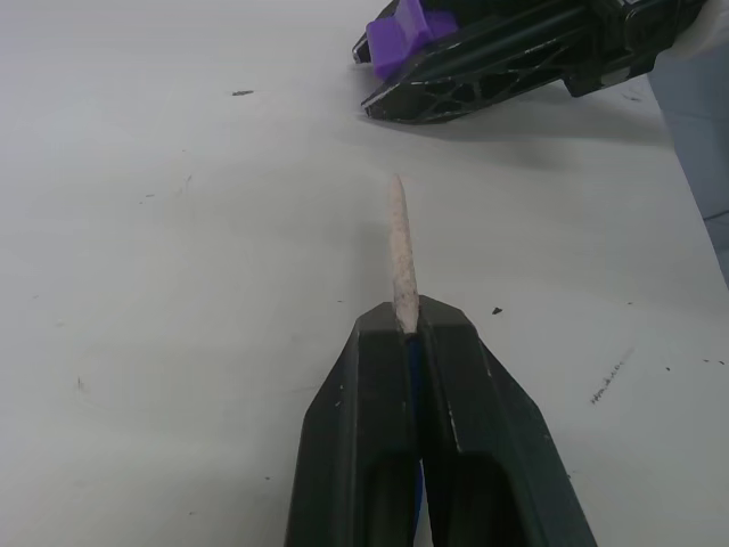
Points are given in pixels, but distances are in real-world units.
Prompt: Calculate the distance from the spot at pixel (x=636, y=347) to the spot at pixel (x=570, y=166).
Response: ~6.9 centimetres

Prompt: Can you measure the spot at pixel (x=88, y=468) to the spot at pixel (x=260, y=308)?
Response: ~5.0 centimetres

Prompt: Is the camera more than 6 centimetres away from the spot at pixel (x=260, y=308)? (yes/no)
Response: Yes

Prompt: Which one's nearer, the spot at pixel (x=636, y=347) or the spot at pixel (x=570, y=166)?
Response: The spot at pixel (x=636, y=347)

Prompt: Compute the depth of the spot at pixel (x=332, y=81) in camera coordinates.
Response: ~17.9 centimetres

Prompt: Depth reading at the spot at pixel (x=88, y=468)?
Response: ~9.3 centimetres

